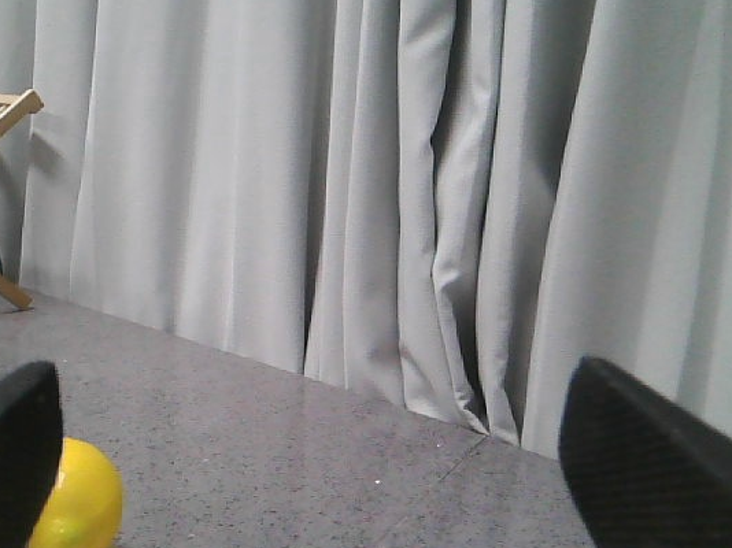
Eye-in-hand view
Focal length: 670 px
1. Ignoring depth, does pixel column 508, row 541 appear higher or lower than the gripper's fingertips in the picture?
lower
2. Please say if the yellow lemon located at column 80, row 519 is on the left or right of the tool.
left
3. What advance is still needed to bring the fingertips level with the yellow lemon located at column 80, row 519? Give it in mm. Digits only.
148
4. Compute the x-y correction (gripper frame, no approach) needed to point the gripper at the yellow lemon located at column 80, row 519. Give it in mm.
left 111 / down 167
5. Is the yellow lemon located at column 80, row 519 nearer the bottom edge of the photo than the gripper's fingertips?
yes
